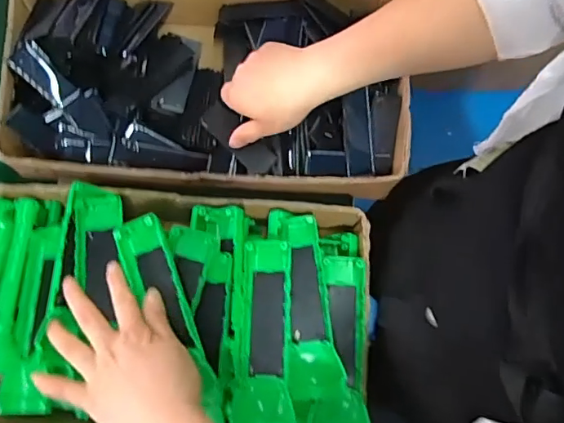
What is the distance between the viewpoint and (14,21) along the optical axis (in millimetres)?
524

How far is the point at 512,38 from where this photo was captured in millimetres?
364

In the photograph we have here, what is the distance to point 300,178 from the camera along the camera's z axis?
495 mm

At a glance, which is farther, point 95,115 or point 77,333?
point 95,115

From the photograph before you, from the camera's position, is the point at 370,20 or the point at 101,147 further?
the point at 101,147

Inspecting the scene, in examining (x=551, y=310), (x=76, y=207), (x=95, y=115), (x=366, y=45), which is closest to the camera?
(x=551, y=310)

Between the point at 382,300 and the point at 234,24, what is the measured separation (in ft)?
1.12

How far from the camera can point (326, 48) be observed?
16.62 inches

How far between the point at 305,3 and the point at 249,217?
243mm

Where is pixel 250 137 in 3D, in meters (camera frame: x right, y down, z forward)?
(-0.032, -0.073, 0.486)

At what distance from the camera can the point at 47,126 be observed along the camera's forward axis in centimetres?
50.9

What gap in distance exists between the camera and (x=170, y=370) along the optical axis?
0.36 metres

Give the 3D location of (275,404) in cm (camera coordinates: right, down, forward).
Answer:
(-0.6, 16.2, 41.5)

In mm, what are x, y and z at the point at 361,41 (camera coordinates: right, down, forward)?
(64, -138, 403)

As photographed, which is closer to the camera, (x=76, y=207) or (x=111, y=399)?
(x=111, y=399)

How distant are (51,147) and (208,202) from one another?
18.3 cm

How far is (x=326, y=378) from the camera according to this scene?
437 mm

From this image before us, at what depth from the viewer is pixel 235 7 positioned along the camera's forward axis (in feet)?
1.85

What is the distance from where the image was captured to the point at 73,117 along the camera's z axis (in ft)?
1.68

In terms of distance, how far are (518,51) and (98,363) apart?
0.39m

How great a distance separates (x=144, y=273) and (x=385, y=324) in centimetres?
21.8

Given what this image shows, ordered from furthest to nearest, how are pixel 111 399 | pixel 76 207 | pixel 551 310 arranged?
pixel 76 207
pixel 111 399
pixel 551 310

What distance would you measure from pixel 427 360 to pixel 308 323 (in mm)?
106
